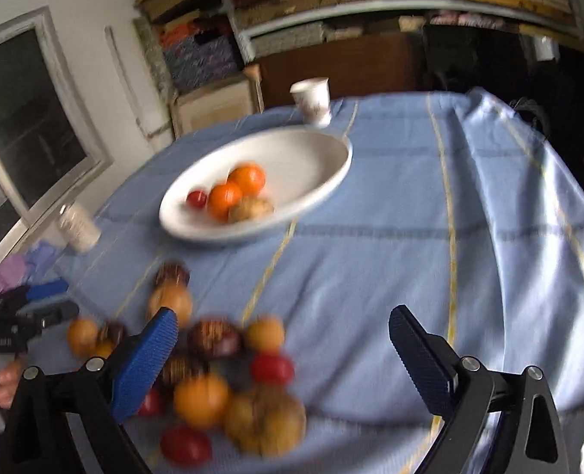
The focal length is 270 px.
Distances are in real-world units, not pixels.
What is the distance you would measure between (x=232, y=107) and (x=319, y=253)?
53.34 inches

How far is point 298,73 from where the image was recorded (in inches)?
45.41

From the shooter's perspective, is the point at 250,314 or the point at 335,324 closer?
the point at 335,324

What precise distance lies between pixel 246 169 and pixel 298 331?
20.0 cm

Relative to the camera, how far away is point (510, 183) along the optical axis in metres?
0.223

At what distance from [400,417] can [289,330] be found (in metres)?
0.102

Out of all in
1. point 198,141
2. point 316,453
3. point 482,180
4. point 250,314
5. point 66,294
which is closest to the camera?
point 316,453

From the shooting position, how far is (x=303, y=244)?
0.251m

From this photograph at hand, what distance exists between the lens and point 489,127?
0.319 meters

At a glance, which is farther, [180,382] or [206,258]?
[206,258]

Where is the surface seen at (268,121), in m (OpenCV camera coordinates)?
(-0.055, -0.275, 0.589)

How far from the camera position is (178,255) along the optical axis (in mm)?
292

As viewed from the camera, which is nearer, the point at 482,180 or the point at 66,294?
the point at 482,180

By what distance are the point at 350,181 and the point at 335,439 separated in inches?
10.62

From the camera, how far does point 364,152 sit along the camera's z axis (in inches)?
14.11

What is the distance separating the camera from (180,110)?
56.57 inches

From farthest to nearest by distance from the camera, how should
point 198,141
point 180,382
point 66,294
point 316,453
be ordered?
1. point 198,141
2. point 66,294
3. point 180,382
4. point 316,453

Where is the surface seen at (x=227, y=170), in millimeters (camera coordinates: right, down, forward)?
(-103, -107, 407)

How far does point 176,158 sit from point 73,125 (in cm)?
109.3

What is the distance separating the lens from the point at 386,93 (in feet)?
3.493

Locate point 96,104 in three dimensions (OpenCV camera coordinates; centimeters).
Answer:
(-109.1, -74.1, 104.4)

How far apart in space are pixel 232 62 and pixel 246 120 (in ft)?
3.238

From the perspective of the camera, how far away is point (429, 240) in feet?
0.695
